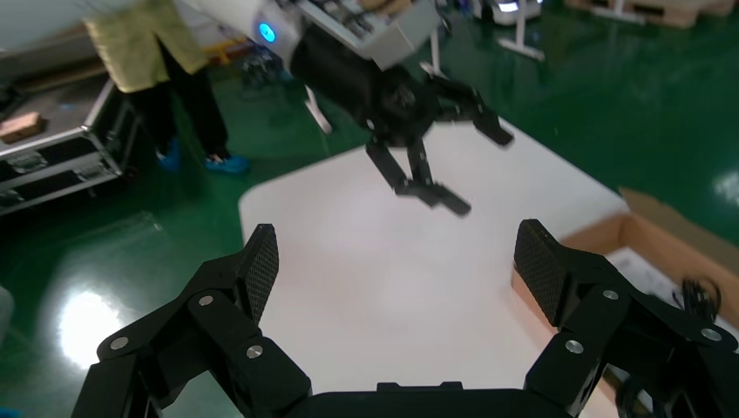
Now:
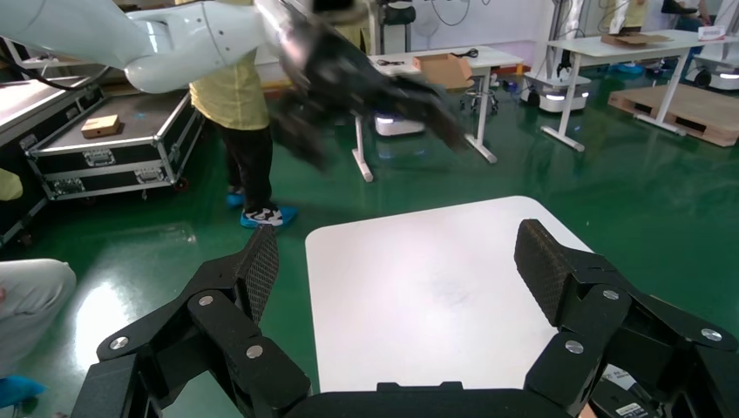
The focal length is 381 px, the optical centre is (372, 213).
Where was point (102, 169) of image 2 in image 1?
[35, 174]
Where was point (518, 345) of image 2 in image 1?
[483, 276]
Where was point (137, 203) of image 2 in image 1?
[87, 202]
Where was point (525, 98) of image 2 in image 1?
[478, 14]
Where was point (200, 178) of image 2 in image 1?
[151, 163]
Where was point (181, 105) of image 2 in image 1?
[109, 88]
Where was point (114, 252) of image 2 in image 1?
[75, 257]
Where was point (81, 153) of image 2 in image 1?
[6, 161]
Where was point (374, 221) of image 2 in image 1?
[315, 171]
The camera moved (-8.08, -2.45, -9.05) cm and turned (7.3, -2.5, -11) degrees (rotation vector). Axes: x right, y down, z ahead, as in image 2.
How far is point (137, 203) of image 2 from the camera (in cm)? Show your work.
Match in image 1: (87, 202)
Lens distortion: small
Corrected for the turn = (87, 202) rotated by (-7.3, 2.5, 11) degrees = (116, 199)
Parallax in x = 116 − 137 = -21 px
Pixels from centre = 116 − 372 = -256 px
Depth = (focal length × move right − pixels from centre × move ahead) / parallax = (381 × (-8.08) − (-256) × (-9.05)) / (-21) = (-3078.48 − 2316.8) / (-21) = -5395.28 / (-21) = 256.9 cm
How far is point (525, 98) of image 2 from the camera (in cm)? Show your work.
Match in image 1: (478, 14)
Lens distortion: small
Corrected for the turn = (478, 14) rotated by (-7.3, 2.5, 11) degrees = (520, 94)
Parallax in x = 520 − 525 = -5 px, too small to triangulate
Depth ≈ 389.4 cm
